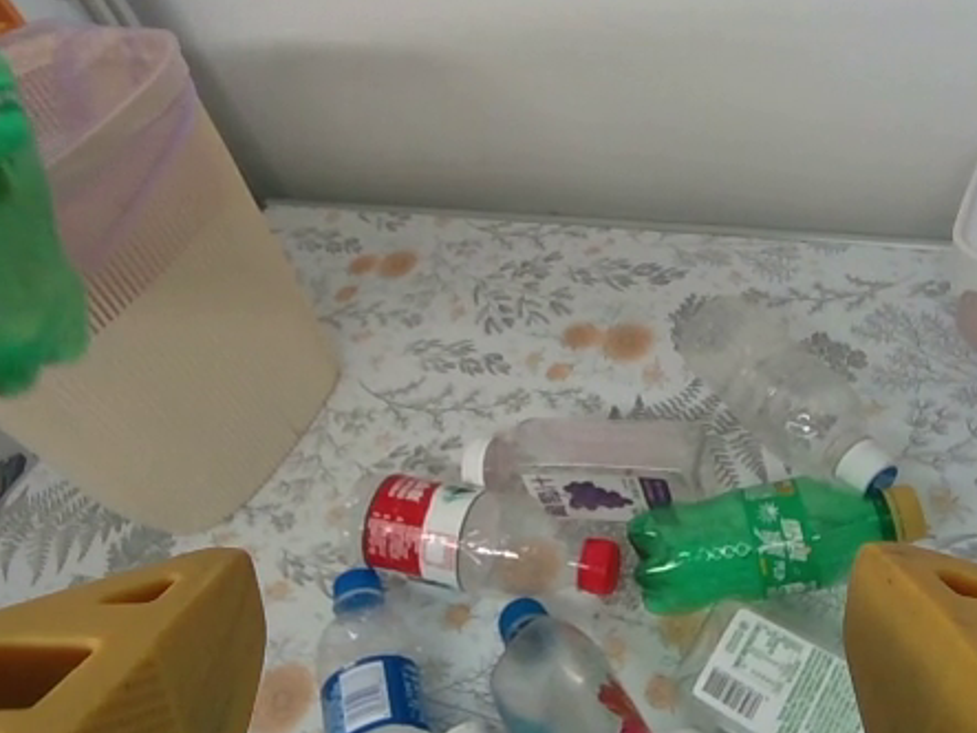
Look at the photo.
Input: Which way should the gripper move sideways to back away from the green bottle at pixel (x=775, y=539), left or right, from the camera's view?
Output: left
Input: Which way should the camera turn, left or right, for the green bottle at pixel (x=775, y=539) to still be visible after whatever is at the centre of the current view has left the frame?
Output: right
